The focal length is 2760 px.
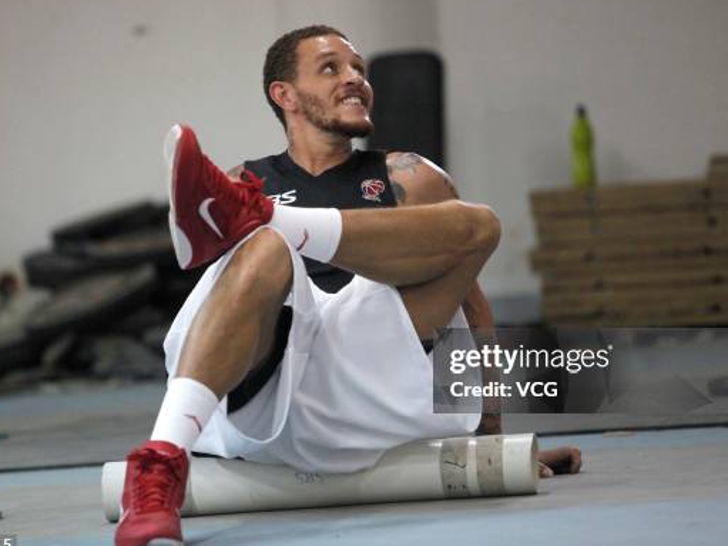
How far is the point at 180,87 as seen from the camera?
778 inches

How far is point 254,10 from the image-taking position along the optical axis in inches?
766

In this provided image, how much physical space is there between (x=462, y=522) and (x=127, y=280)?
39.6 ft

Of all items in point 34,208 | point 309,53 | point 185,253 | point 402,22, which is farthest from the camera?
point 34,208

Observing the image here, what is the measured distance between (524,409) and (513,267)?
41.4ft

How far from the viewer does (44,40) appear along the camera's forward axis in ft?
65.2

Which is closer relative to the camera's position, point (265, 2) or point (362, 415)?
point (362, 415)

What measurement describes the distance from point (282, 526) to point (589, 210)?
38.8 ft

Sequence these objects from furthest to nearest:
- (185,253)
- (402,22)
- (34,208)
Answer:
(34,208), (402,22), (185,253)

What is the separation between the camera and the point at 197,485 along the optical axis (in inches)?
252

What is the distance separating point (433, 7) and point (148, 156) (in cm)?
309

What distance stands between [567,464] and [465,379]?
71 centimetres

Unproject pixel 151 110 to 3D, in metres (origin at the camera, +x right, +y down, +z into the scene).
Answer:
(-1.53, -1.17, 19.81)

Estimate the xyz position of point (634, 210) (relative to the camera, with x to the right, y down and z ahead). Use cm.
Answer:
(173, -40, 1763)

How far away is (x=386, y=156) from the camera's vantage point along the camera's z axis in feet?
24.2

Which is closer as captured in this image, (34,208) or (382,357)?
(382,357)

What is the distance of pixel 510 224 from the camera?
19.1 meters

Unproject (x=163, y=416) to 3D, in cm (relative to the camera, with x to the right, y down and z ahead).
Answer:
(-40, 29, 554)

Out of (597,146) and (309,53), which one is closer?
(309,53)

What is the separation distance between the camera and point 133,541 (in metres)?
5.29

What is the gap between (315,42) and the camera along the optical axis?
752 centimetres

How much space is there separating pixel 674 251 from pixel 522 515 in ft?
39.1

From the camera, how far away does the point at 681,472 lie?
6.79 meters
